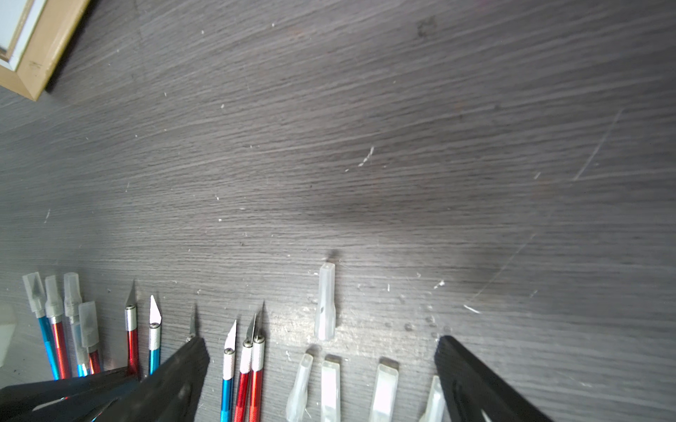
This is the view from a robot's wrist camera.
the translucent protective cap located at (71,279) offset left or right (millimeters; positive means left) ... 264
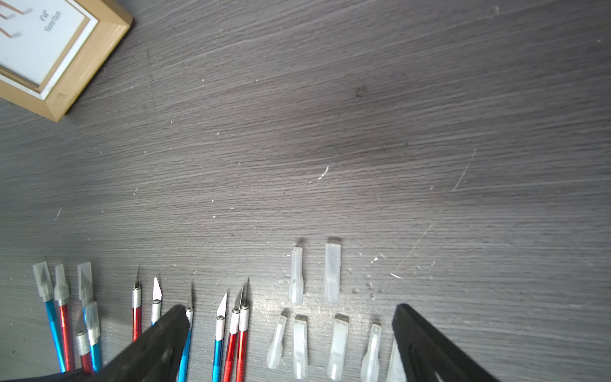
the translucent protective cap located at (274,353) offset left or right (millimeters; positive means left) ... 20
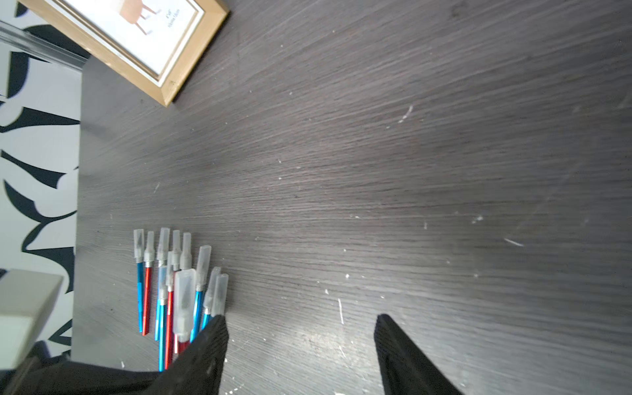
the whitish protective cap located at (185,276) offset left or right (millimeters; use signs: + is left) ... 137
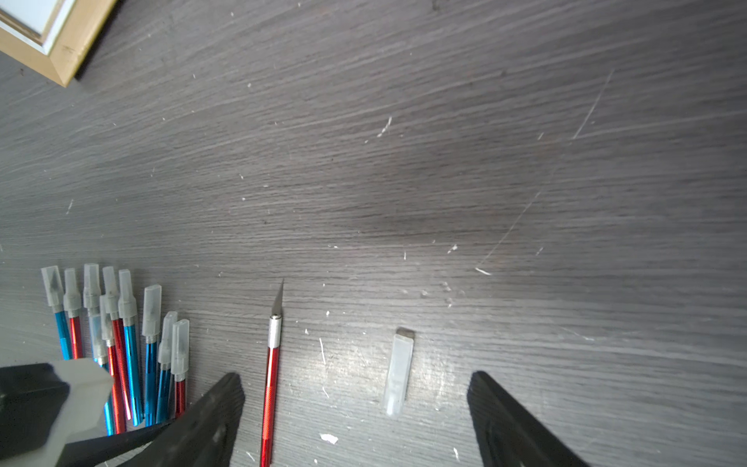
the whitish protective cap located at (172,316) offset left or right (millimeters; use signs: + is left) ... 166
